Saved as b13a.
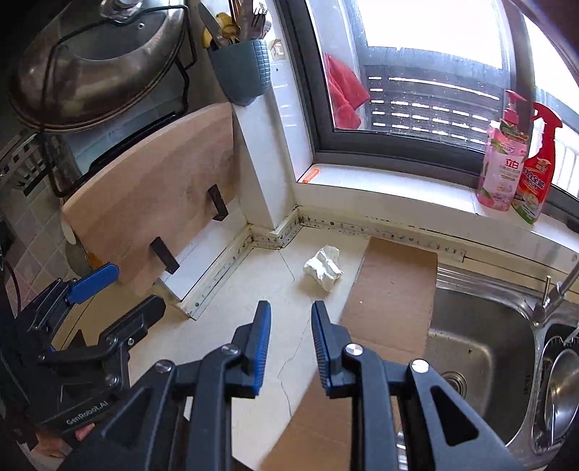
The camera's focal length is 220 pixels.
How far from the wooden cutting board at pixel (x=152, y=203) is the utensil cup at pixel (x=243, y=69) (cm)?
25.3 centimetres
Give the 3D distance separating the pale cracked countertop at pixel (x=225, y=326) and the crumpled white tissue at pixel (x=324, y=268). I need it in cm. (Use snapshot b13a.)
23.6 centimetres
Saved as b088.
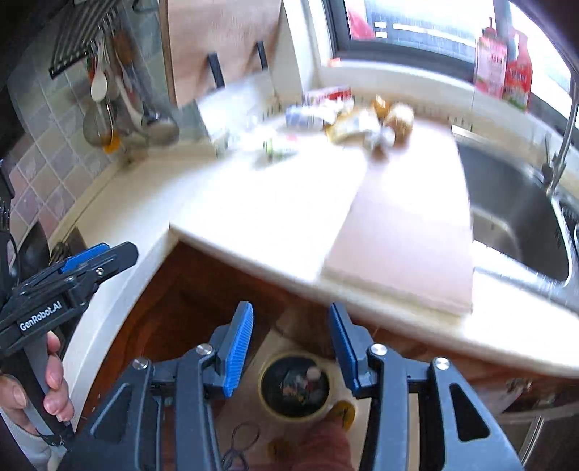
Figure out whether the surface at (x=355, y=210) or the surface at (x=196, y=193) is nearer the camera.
The surface at (x=355, y=210)
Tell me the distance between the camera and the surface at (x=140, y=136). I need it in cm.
43.7 centimetres
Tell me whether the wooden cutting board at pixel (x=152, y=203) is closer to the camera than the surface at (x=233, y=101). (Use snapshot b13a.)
Yep
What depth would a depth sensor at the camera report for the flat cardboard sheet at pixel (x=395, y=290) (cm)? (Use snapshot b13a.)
38.5 centimetres
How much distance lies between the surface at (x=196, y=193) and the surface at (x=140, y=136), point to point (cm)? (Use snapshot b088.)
32.1 centimetres
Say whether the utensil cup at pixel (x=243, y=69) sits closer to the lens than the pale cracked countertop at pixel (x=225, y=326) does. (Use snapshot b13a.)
Yep
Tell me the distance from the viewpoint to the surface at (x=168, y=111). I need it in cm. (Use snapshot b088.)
36.5 centimetres
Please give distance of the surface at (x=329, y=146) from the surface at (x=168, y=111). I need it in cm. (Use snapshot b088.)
36.3 centimetres
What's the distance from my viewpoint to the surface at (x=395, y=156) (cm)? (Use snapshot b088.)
30.9 centimetres
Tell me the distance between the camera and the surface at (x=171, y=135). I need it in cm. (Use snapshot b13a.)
23.9 centimetres
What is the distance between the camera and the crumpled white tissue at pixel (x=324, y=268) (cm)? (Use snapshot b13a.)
44.4 centimetres
